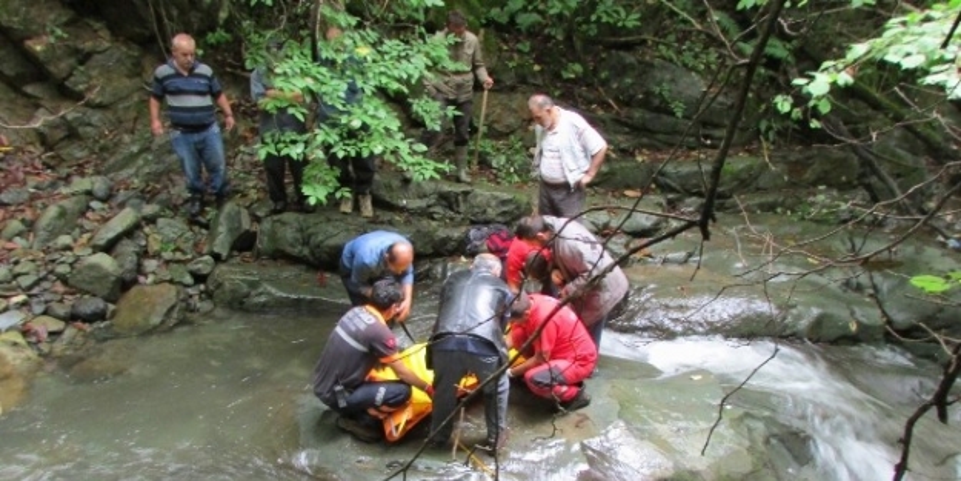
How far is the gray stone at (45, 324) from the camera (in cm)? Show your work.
Opposite edges: (32, 318), (63, 330)
True size ≈ 30.4 cm
Apparent size = √((63 − 32)² + (330 − 318)²) = 33 px
Focal length ≈ 740 px
Depth = focal length × true size / apparent size = 740 × 30.4 / 33 = 681.7 cm
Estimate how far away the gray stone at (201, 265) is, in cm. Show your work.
Opposite edges: (186, 265), (215, 265)
True size ≈ 30.2 cm
Apparent size = 215 − 186 = 29 px
Depth = focal length × true size / apparent size = 740 × 30.2 / 29 = 770.6 cm
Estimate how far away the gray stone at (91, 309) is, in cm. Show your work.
Opposite edges: (70, 309), (108, 309)
True size ≈ 36.2 cm
Apparent size = 108 − 70 = 38 px
Depth = focal length × true size / apparent size = 740 × 36.2 / 38 = 704.9 cm
